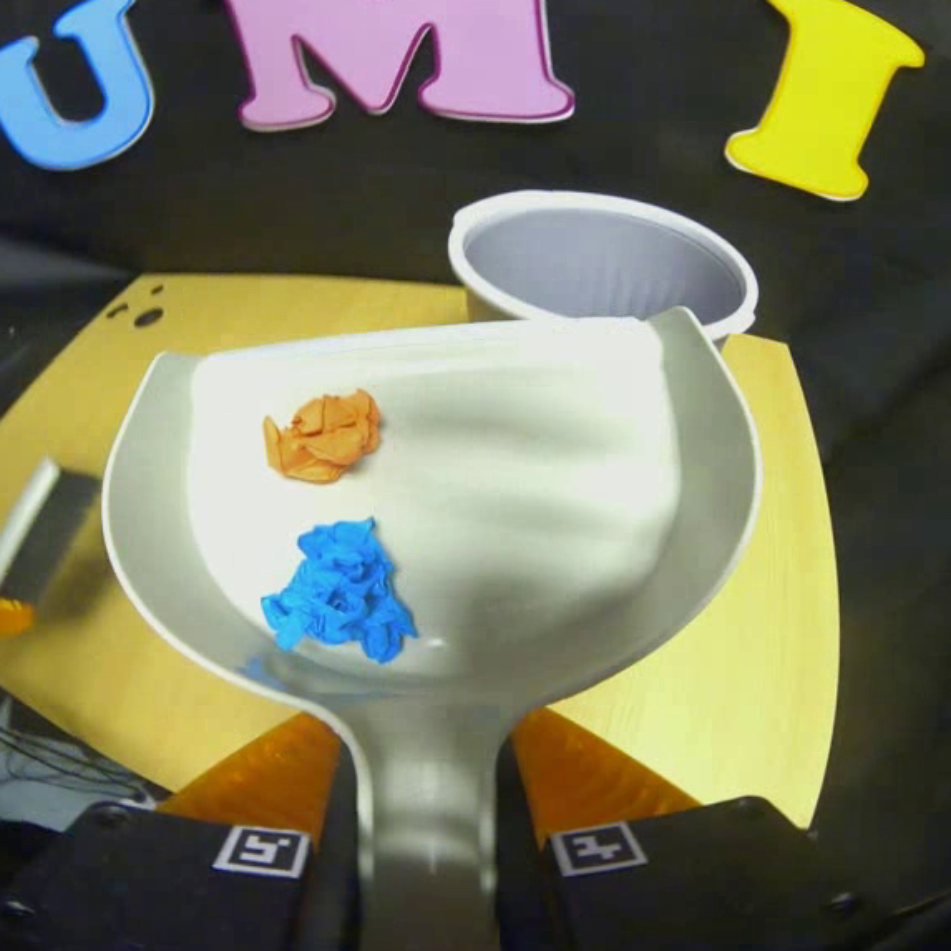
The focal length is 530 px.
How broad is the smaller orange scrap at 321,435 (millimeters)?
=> Close to 42 mm.
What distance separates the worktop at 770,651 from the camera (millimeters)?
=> 305 mm, roughly.
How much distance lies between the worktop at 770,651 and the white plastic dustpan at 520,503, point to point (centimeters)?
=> Around 30.3 cm.
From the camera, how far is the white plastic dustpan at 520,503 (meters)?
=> 0.158 m, roughly.
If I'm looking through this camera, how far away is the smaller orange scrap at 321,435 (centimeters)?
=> Maybe 16.9 cm.
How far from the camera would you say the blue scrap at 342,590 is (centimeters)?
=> That's 14.8 cm.
